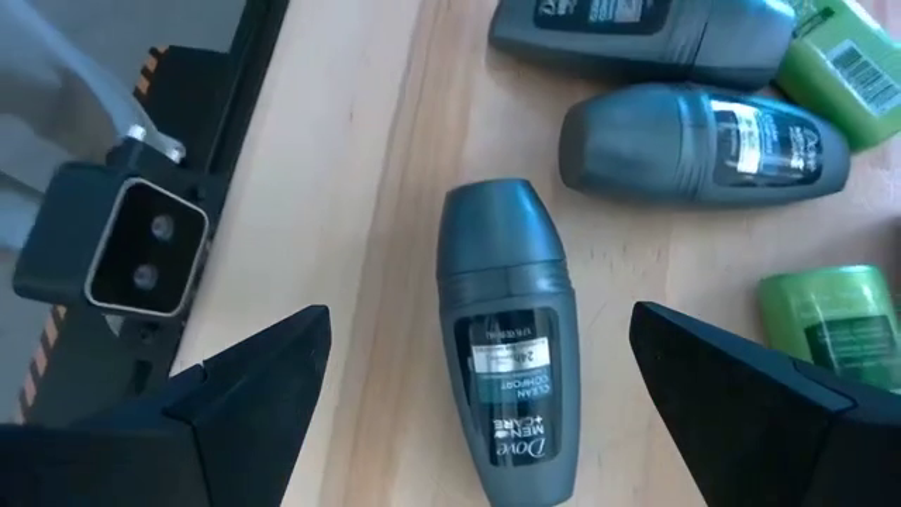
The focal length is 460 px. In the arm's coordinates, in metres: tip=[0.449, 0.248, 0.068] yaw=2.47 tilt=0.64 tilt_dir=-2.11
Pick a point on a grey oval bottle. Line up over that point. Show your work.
Grey oval bottle: pixel (506, 331)
Spot straight below the gripper: (493, 343)
Gap right in the picture: about 0.004 m
Gap up in the picture: about 0.003 m
Picture right, in the arm's axes = (cos(yaw), sin(yaw)) = (cos(2.47), sin(2.47)) = (-0.783, 0.622)
Picture up, in the arm's axes = (-sin(yaw), cos(yaw)) = (-0.622, -0.783)
Move = gap right * picture right + gap up * picture up = 0.004 * (-0.783, 0.622) + 0.003 * (-0.622, -0.783) = (-0.005, 0.000) m
New position = tip + move = (0.449, 0.248) + (-0.005, 0.000) = (0.444, 0.248) m
Distance to move = sqrt((-0.005)^2 + 0.000^2) = 0.005 m
Lined up to begin with (within 0.02 m)? 0.005 < 0.02, so yes
